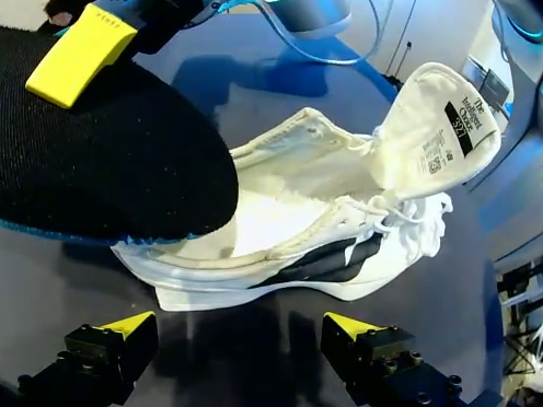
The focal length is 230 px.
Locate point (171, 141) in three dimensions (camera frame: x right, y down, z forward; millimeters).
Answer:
(-39, -26, 85)

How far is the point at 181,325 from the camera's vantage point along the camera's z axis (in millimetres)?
155

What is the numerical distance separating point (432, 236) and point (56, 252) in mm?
346

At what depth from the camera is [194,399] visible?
124mm

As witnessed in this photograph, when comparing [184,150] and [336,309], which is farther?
[336,309]

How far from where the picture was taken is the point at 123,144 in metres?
0.066

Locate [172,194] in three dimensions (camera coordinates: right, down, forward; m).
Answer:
(-0.035, -0.004, 0.076)

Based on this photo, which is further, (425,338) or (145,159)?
(425,338)

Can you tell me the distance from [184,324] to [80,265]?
0.401 ft

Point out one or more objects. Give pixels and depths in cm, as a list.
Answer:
- shoe (332, 212): 9.6 cm

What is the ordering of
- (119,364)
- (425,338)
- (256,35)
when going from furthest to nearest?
(256,35) > (425,338) > (119,364)

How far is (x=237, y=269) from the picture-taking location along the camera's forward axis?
0.108m

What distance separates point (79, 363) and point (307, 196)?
0.185m

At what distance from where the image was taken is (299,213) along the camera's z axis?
0.194 metres

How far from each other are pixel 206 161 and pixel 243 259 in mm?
49

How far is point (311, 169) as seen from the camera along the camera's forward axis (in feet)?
0.524

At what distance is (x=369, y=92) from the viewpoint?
393 mm

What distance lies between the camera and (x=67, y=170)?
47mm
